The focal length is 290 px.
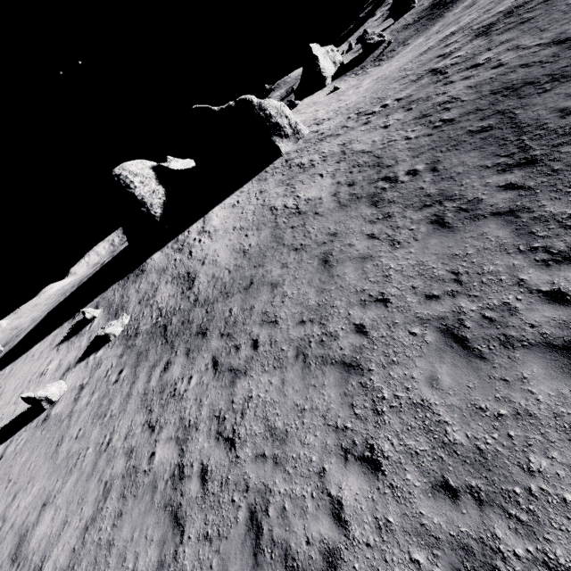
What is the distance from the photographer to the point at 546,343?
5086 millimetres

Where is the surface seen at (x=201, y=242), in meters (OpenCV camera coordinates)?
(-6.42, -3.30, 21.75)

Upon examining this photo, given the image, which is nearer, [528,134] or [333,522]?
[333,522]

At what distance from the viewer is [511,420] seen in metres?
4.68

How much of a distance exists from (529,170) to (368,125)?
13472 millimetres

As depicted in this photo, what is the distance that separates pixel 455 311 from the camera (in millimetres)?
6582

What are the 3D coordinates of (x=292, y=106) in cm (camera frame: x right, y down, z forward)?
(124, -3311, 5284)

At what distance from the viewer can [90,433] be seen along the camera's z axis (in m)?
12.3

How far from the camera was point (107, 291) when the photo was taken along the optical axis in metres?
24.2

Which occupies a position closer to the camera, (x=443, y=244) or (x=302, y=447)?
(x=302, y=447)

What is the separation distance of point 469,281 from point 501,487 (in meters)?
4.24

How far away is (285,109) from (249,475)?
28.4m

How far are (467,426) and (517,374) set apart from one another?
129 centimetres

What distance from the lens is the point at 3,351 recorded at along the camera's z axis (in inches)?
1147

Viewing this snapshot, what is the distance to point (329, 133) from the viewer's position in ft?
75.8

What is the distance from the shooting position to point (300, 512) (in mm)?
5699

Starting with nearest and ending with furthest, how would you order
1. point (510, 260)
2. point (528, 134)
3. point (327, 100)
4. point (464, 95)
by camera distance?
point (510, 260) → point (528, 134) → point (464, 95) → point (327, 100)

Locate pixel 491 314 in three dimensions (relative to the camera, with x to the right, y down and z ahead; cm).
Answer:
(435, 61, 604)

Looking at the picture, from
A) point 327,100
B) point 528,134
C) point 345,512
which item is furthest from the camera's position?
point 327,100

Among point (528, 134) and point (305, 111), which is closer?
point (528, 134)

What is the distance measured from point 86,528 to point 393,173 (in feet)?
55.9

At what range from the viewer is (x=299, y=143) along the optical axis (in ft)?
87.7

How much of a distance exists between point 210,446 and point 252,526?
2.70 metres
